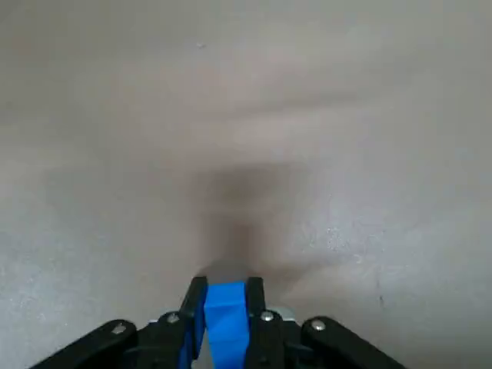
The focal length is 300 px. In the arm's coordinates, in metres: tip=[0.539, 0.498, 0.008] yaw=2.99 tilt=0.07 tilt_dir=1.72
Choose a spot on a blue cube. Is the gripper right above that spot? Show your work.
Blue cube: pixel (227, 327)
Going straight down, the gripper lands at: (230, 290)
Error right in the image ≈ -0.001 m
Error up in the image ≈ -0.003 m
Image right, in the arm's axes = (cos(yaw), sin(yaw)) = (cos(2.99), sin(2.99)) = (-0.989, 0.151)
Image up, in the arm's axes = (-sin(yaw), cos(yaw)) = (-0.151, -0.989)
Move = error right * image right + error up * image up = -0.001 * (-0.989, 0.151) + (-0.003) * (-0.151, -0.989) = (0.001, 0.003) m
Goal = tip + move = (0.539, 0.498) + (0.001, 0.003) = (0.540, 0.501) m
Length of the move = sqrt(0.001^2 + 0.003^2) = 0.003 m
Lined up (within 0.02 m)? 0.003 < 0.02, so yes
